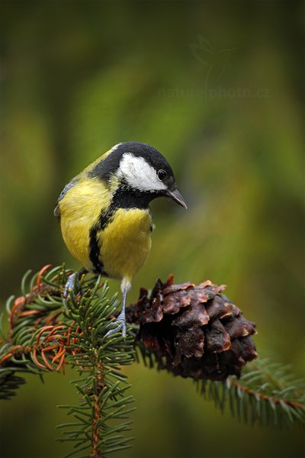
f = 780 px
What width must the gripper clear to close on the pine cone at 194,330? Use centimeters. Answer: Roughly 4 cm.
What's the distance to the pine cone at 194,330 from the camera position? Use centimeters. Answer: I'd say 33 cm.
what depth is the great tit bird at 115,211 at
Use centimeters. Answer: Estimated at 39 cm.
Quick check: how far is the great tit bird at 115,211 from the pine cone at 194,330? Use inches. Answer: Close to 3 in.
